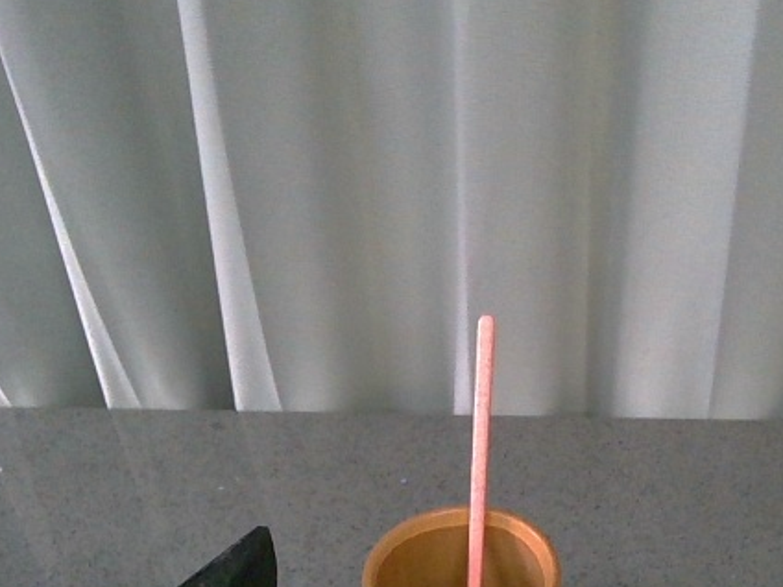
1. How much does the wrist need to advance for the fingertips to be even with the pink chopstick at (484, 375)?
Projected onto the approach axis, the distance from the fingertips to the pink chopstick at (484, 375) comes to 0.214 metres.
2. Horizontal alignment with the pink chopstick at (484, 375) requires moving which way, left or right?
In this image, the pink chopstick at (484, 375) sits on the gripper's left.
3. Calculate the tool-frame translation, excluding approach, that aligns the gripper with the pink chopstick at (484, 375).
The in-plane displacement from the gripper axis to the pink chopstick at (484, 375) amounts to 0.017 metres left and 0.094 metres down.
